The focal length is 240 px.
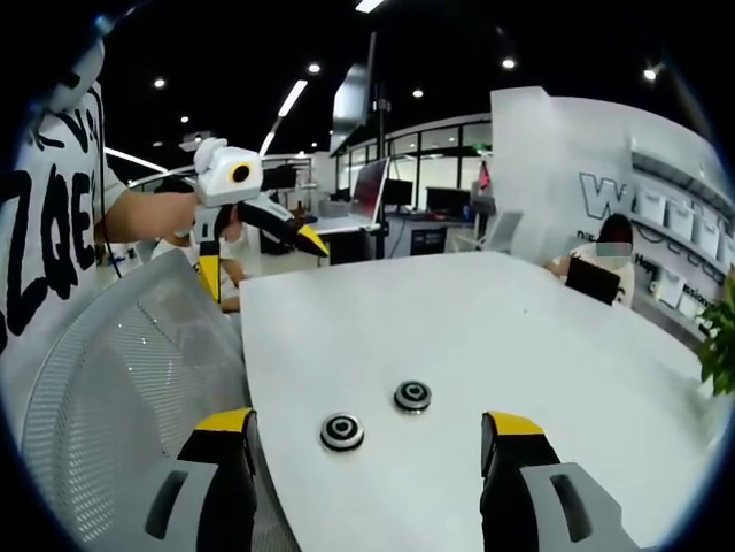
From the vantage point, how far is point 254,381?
0.28 metres

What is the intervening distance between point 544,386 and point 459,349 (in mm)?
159

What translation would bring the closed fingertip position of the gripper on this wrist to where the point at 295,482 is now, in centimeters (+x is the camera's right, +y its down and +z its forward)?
(-7.2, 11.2, 3.9)

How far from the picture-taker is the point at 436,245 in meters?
2.27

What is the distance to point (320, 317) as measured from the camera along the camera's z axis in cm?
44.7

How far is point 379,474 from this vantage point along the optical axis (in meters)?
0.18

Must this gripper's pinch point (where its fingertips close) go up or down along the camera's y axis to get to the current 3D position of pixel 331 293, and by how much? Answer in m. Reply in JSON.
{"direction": "up", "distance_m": 0.057}

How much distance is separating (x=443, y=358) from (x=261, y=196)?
1.132 ft

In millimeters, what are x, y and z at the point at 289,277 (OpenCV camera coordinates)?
(-218, -39, 638)

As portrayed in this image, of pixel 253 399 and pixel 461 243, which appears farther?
pixel 461 243

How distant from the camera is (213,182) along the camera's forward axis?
200 mm

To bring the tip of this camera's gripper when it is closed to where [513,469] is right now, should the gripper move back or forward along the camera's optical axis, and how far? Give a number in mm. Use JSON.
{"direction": "back", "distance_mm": 52}

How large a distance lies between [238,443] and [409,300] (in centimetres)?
47.2

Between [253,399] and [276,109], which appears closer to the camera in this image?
[253,399]

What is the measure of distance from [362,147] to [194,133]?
3.29 metres

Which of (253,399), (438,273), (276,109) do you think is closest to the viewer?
(253,399)

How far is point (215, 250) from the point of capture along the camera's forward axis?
0.752 ft

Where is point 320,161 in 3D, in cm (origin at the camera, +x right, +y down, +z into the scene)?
(-101.1, -269.2, 444.4)

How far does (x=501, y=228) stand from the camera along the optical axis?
1.67 metres

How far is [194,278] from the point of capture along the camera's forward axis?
0.30 meters

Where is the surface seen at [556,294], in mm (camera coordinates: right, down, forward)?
(611, 10, 626)

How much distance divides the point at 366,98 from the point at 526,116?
243.8 centimetres

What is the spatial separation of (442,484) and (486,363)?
213 mm

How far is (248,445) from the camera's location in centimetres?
10.0

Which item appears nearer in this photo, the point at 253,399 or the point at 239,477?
the point at 239,477

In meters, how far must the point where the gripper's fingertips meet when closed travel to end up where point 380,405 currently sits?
0.16

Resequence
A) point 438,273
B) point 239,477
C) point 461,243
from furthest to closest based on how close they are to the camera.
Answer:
point 461,243 > point 438,273 > point 239,477
